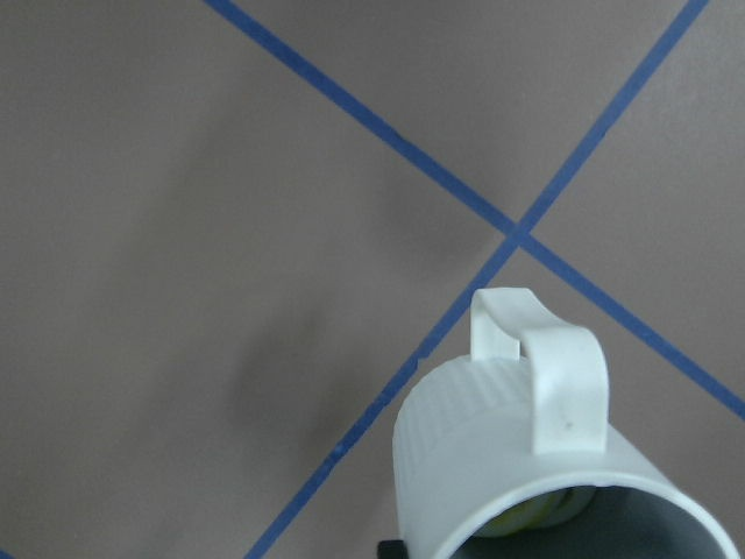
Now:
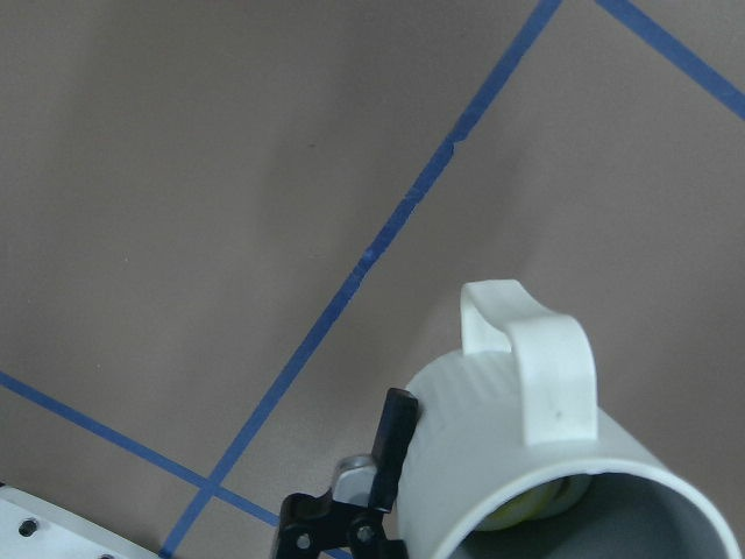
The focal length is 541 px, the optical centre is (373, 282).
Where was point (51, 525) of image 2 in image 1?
out of view
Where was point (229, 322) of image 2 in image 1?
[206, 501]
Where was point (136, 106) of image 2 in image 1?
[147, 313]
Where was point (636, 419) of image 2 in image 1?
out of view
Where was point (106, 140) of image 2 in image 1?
[116, 338]
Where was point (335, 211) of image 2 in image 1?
[312, 409]
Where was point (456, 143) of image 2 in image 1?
[420, 360]
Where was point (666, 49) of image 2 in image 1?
[593, 298]
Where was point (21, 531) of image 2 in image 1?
out of view
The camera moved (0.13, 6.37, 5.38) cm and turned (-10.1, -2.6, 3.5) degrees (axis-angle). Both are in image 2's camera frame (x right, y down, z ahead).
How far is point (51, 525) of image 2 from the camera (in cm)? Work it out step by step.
In image 1: out of view, so can't triangulate
Depth by eye ~ 38.8 cm
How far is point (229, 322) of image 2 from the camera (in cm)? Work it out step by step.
In image 1: (206, 501)
Lens distortion: small
Corrected for the turn = (206, 501) rotated by (10.1, 2.6, -3.5) degrees = (251, 403)
Shift in y = 403 - 322 = 81 px
Pixels from centre = 403 - 282 = 121 px
Depth = (focal length * move down - pixels from centre * move ahead) / shift = (541 * 6.37 - 121 * 5.38) / 81 = (3446.17 - 650.98) / 81 = 2795.19 / 81 = 34.5 cm
